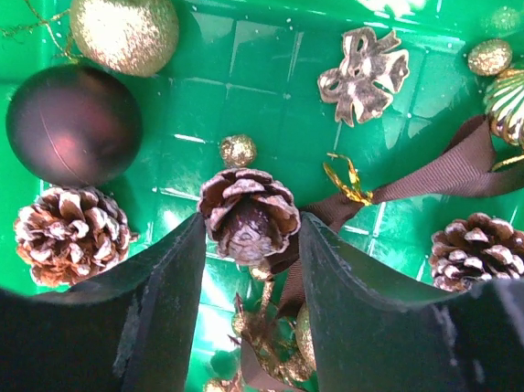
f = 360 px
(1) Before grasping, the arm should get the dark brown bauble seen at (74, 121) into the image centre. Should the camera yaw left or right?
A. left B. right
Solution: A
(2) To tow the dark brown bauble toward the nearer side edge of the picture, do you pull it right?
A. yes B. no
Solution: B
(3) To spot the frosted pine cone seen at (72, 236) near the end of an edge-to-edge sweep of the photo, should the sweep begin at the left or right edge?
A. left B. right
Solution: B
